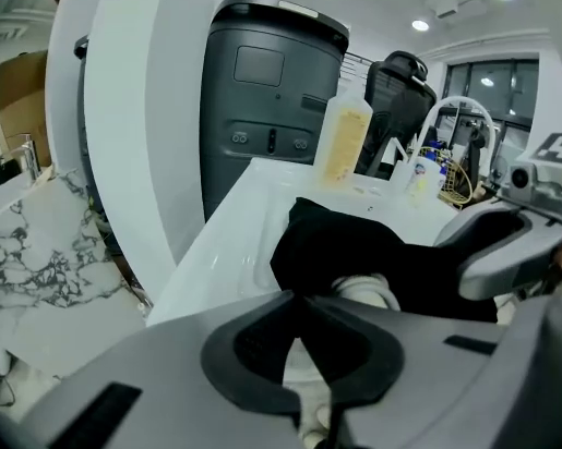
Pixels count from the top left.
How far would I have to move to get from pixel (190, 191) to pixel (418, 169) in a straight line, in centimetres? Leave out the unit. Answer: 71.1
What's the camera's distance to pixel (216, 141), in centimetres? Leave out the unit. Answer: 52.4
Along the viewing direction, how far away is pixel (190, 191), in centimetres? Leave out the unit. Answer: 48.9
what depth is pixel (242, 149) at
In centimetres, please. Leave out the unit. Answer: 55.3
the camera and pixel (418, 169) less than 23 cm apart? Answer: no
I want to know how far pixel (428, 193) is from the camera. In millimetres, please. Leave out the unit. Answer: 394
